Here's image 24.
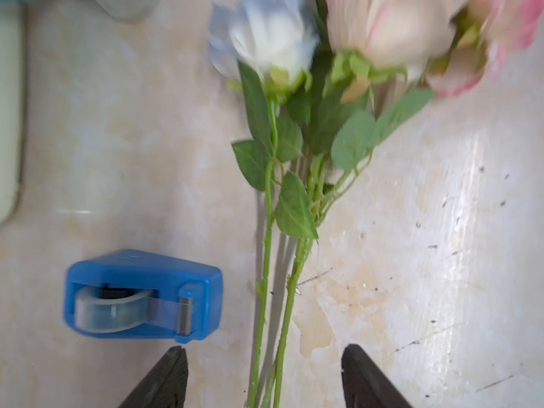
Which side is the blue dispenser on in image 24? left
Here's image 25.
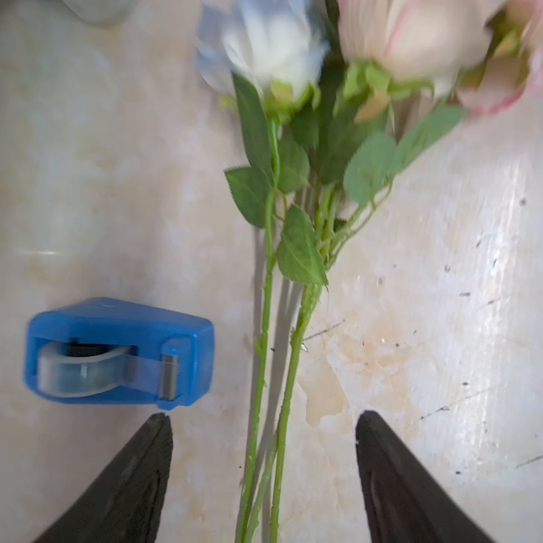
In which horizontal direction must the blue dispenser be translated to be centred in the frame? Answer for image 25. right
